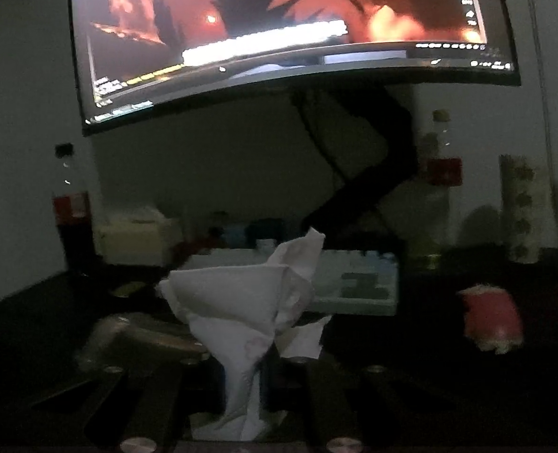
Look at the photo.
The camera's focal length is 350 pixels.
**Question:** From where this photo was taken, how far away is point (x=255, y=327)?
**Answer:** 0.10 meters from the camera.

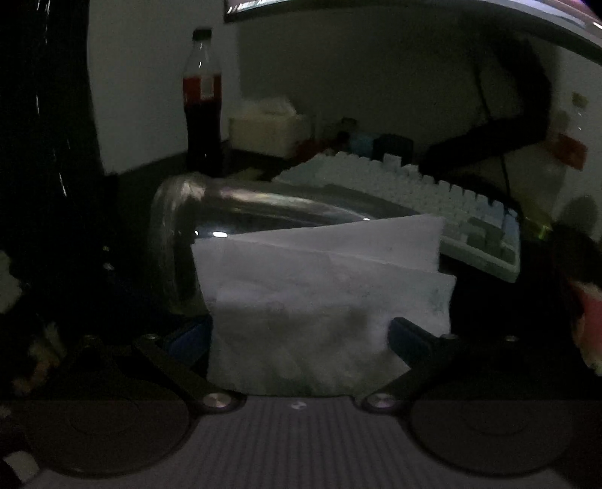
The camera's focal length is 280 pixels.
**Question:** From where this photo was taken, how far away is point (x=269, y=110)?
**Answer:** 0.49 meters from the camera.

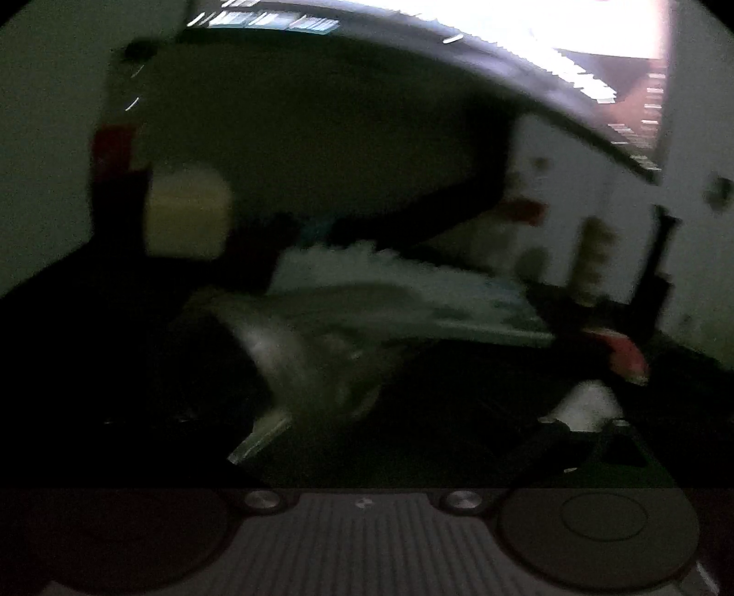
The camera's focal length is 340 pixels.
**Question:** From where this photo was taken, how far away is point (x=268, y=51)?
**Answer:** 0.42 meters from the camera.

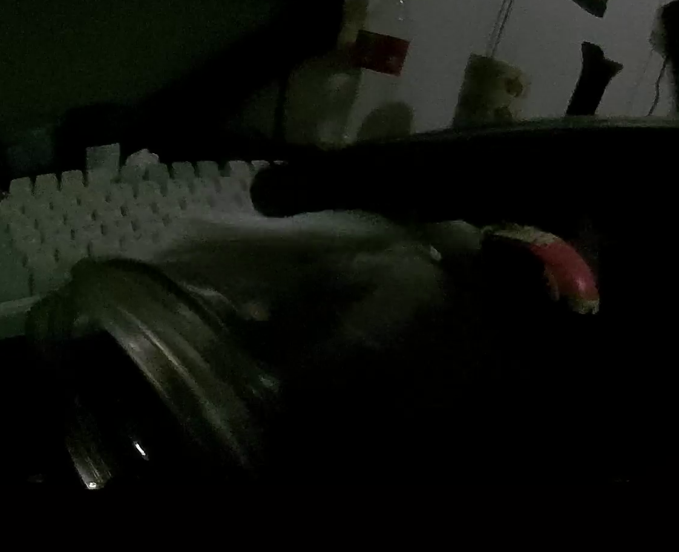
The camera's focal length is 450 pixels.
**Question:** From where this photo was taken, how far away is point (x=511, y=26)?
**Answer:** 0.60 meters from the camera.

